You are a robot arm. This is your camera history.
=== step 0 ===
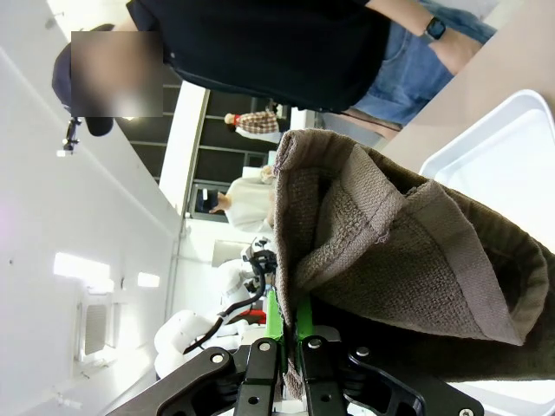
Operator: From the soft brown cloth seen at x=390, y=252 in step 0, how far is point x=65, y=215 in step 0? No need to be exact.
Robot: 2.6 metres
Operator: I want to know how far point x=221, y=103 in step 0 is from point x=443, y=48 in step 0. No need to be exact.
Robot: 5.8 metres
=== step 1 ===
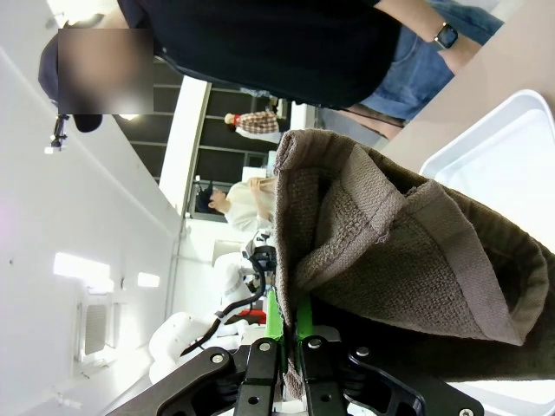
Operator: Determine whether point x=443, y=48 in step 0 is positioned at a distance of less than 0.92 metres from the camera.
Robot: yep
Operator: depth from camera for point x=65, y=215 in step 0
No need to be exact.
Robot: 2.1 metres
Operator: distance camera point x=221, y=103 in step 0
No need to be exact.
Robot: 5.8 metres
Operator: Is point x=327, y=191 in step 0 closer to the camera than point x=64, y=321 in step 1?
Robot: yep
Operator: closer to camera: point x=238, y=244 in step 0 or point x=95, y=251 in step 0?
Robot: point x=95, y=251 in step 0
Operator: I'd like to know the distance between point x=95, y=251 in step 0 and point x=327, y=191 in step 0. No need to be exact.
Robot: 3.1 metres
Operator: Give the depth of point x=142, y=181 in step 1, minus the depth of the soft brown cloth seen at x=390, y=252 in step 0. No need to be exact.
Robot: 3.6 metres
